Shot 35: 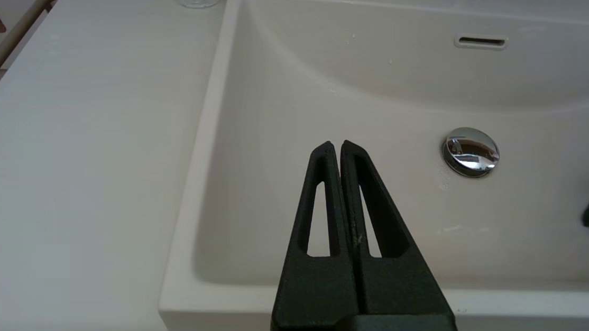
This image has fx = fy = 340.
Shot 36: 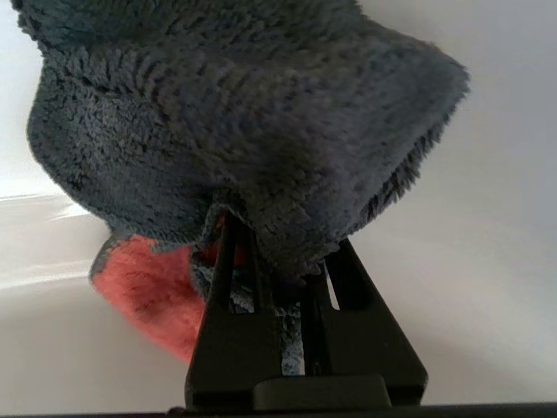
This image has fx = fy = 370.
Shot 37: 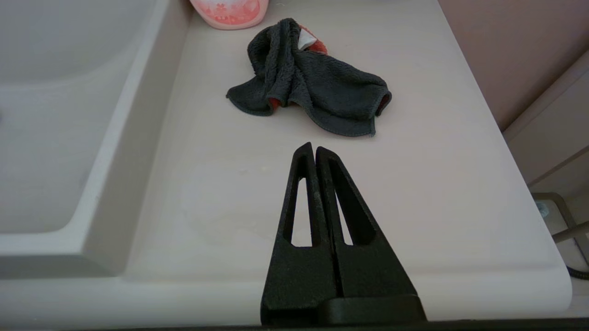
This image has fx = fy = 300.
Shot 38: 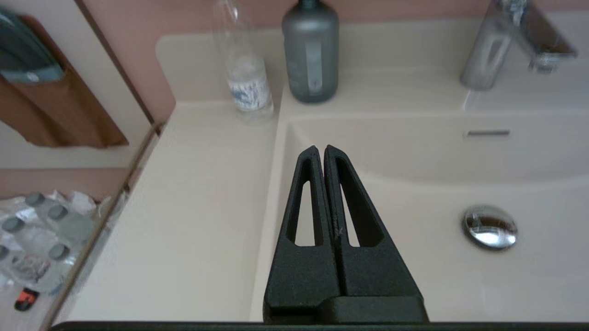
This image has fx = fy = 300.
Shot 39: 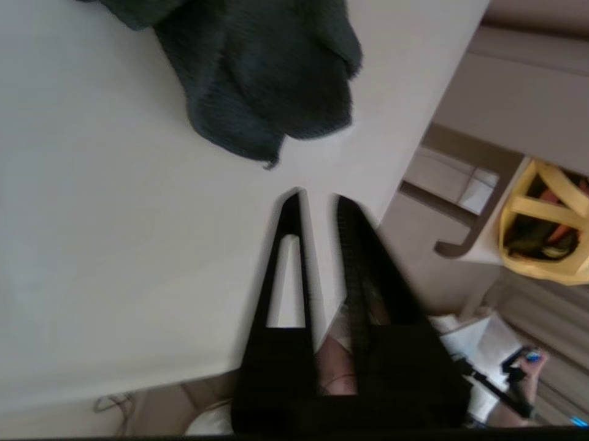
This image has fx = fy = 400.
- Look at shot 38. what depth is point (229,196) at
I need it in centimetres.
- From the look of it, point (229,196) is 44.3cm from the camera.
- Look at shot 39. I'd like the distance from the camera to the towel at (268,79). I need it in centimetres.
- Along the camera's viewing axis, the towel at (268,79) is 17.7cm out.
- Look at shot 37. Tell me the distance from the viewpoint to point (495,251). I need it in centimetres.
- The distance from the camera to point (495,251) is 25.6cm.
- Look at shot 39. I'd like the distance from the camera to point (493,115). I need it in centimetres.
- The depth at point (493,115) is 62.1cm.
